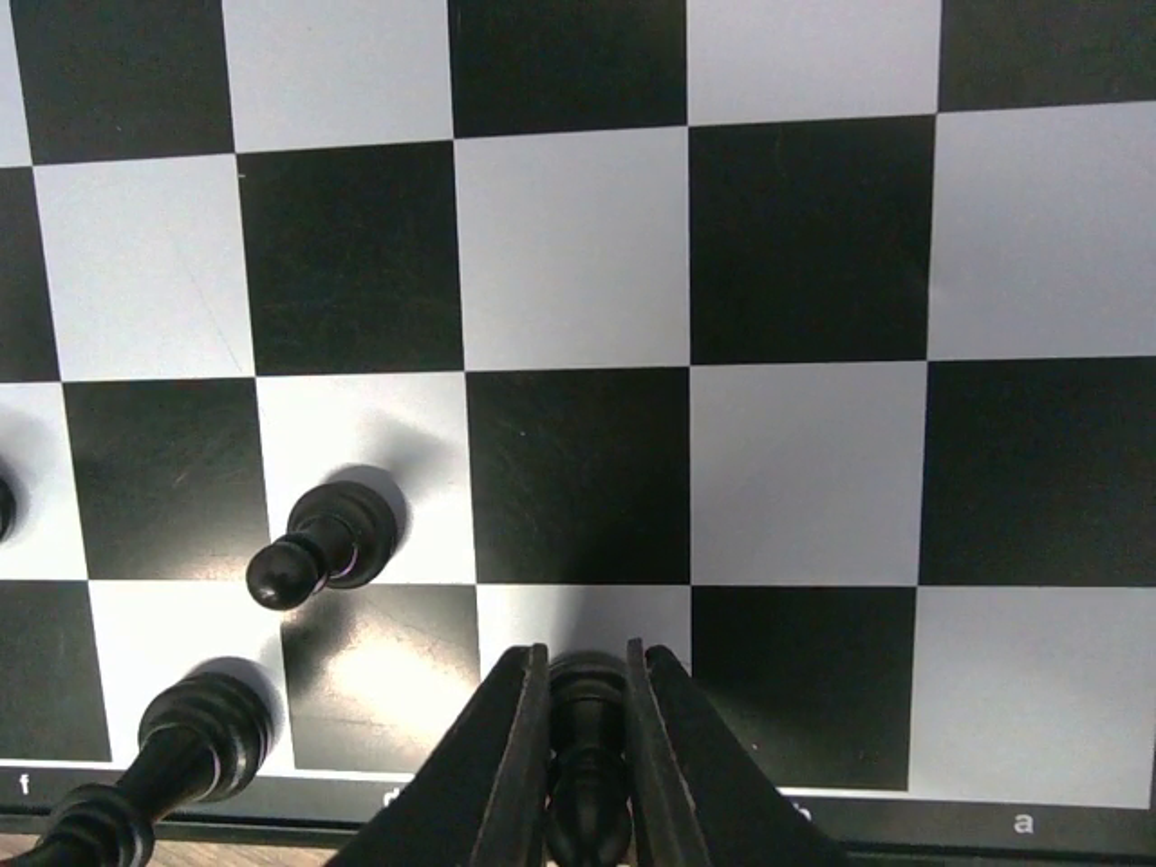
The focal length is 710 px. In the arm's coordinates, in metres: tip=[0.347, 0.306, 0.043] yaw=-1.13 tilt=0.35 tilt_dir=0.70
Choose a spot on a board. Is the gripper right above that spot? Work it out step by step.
Board: at (728, 324)
Where the gripper would land: (586, 687)
Gap right in the image ~ 0.019 m
Gap up in the image ~ 0.050 m
Image right, in the arm's axes = (cos(yaw), sin(yaw)) = (cos(-1.13), sin(-1.13)) = (0.427, -0.904)
Image up, in the arm's axes = (-sin(yaw), cos(yaw)) = (0.904, 0.427)
Move = gap right * image right + gap up * image up = 0.019 * (0.427, -0.904) + 0.050 * (0.904, 0.427) = (0.053, 0.004) m
New position = tip + move = (0.347, 0.306) + (0.053, 0.004) = (0.400, 0.310) m
Distance to move = sqrt(0.053**2 + 0.004**2) = 0.053 m
Lined up (within 0.02 m)? 0.053 >= 0.02, so no
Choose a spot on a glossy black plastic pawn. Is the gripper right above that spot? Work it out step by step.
Glossy black plastic pawn: at (338, 542)
Where the gripper would land: (586, 687)
Gap right in the image ~ -0.033 m
Gap up in the image ~ 0.020 m
Image right, in the arm's axes = (cos(yaw), sin(yaw)) = (cos(-1.13), sin(-1.13)) = (0.427, -0.904)
Image up, in the arm's axes = (-sin(yaw), cos(yaw)) = (0.904, 0.427)
Move = gap right * image right + gap up * image up = -0.033 * (0.427, -0.904) + 0.020 * (0.904, 0.427) = (0.004, 0.038) m
New position = tip + move = (0.347, 0.306) + (0.004, 0.038) = (0.351, 0.344) m
Distance to move = sqrt(0.004**2 + 0.038**2) = 0.038 m
Lined up (within 0.02 m)? 0.038 >= 0.02, so no
